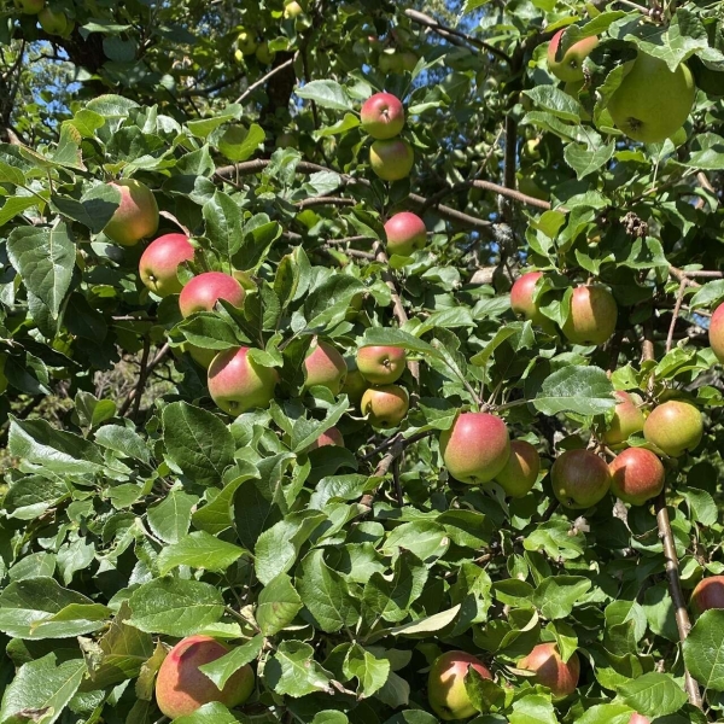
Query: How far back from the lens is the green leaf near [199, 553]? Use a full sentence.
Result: From where the picture was taken, the green leaf near [199, 553] is about 840mm away.
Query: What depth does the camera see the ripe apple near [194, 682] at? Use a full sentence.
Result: The distance between the camera and the ripe apple near [194, 682] comes out to 847mm.
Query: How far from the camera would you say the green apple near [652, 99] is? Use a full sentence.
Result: The green apple near [652, 99] has a depth from the camera of 962mm.
